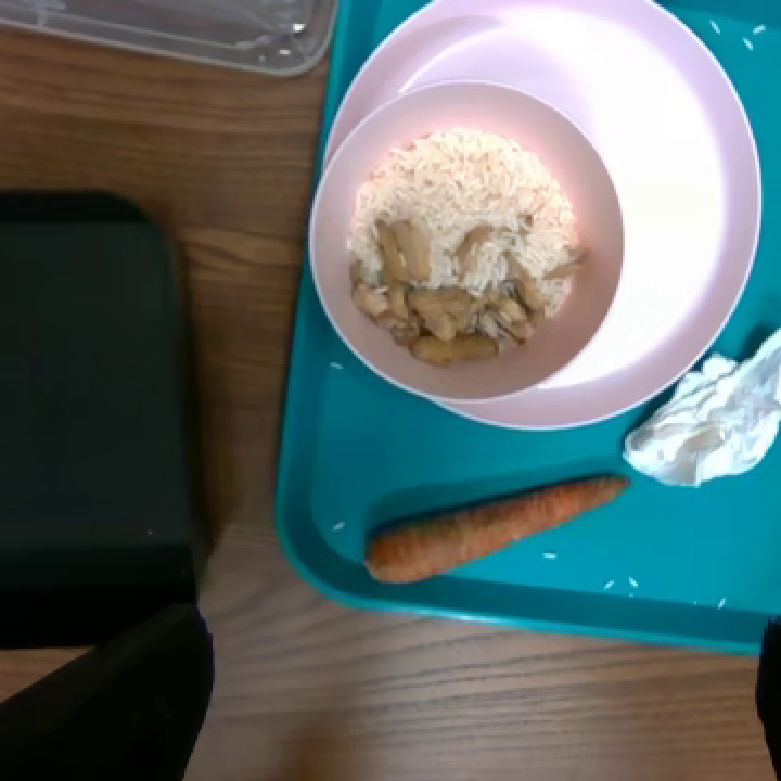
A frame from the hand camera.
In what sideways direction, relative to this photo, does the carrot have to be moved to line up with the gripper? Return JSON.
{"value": "right"}

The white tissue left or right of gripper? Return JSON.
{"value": "right"}

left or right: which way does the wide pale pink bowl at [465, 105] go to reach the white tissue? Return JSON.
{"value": "right"}

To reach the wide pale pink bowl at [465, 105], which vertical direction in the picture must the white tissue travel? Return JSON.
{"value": "up"}

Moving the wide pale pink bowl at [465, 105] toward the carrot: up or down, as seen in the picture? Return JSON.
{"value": "down"}

